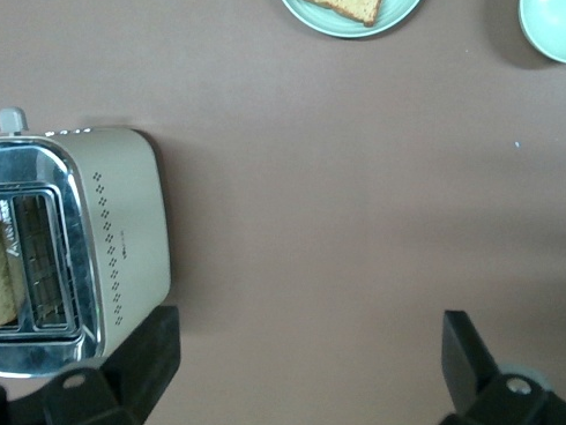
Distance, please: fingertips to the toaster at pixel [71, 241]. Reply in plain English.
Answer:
Distance is 376 mm.
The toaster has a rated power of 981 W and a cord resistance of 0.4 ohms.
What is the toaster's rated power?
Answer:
981 W
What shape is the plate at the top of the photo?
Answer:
The plate is round.
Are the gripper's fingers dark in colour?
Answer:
Yes, the gripper's fingers are black.
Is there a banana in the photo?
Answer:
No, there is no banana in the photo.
